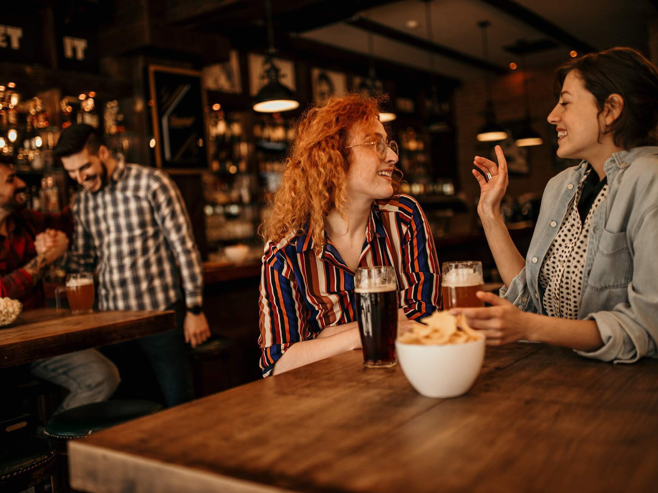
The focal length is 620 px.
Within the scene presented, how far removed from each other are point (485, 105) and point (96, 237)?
7676 millimetres

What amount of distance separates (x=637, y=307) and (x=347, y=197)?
83 cm

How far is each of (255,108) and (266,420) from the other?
375cm

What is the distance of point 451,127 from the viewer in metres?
7.93

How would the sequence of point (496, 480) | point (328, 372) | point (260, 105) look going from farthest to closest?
point (260, 105) > point (328, 372) > point (496, 480)

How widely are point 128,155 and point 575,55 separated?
253 inches

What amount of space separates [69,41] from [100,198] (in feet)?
6.59

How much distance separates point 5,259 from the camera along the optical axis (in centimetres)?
293

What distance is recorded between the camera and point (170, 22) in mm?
4560

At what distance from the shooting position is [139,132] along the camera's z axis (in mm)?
4700

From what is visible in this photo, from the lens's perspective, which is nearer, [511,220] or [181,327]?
[181,327]

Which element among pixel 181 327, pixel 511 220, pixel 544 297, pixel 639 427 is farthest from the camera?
pixel 511 220

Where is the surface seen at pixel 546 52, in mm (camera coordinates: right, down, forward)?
(2915, -2615, 8351)

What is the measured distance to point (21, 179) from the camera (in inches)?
162

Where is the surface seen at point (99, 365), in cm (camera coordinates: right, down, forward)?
(-98, 51, 265)

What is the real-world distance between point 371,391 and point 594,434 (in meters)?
0.39

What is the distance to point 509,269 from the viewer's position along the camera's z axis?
1759mm

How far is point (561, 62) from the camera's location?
8.99m

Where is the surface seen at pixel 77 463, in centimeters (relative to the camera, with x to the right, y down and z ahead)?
(-37, 32, 92)

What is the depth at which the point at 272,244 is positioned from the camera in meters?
1.72

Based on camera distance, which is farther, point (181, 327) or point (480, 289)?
point (181, 327)

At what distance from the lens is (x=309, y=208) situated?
1.78 metres

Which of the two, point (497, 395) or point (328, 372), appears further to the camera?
point (328, 372)
